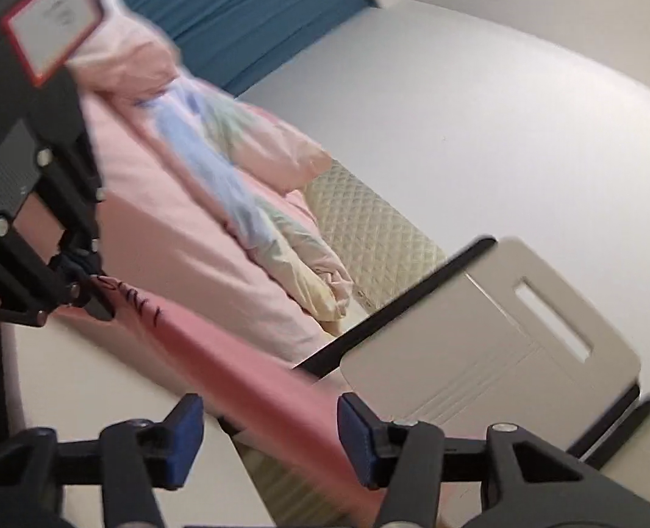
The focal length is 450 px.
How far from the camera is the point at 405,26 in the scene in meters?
2.87

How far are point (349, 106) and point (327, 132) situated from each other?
23.4 cm

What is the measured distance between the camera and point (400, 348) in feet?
1.99

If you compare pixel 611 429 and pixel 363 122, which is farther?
pixel 363 122

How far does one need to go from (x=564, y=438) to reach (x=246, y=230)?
19.55 inches

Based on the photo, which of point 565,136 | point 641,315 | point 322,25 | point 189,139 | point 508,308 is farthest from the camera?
point 322,25

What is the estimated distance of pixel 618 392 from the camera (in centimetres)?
48.1

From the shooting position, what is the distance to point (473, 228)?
68.12 inches

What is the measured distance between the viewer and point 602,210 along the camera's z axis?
1557 mm

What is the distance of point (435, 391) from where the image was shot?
0.56 metres

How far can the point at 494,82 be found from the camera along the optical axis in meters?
2.22

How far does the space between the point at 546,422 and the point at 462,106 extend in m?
2.03

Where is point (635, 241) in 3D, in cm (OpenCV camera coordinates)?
(118.9, -10.8, 143.1)

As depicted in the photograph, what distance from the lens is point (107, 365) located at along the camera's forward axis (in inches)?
16.14

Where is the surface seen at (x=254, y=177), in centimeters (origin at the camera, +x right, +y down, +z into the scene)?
(-17.8, -22.3, 114.2)

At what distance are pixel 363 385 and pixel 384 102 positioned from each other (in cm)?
214.5

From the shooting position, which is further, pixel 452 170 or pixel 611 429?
pixel 452 170

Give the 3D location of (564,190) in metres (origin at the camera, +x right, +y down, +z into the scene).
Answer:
(0.999, -0.315, 1.680)

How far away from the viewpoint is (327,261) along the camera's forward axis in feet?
3.25

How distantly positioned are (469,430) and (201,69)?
3.03m

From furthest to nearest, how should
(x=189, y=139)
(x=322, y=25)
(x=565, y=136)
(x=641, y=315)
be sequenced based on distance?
1. (x=322, y=25)
2. (x=565, y=136)
3. (x=641, y=315)
4. (x=189, y=139)

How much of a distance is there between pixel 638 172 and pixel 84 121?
6.725ft

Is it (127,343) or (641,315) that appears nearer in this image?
(127,343)
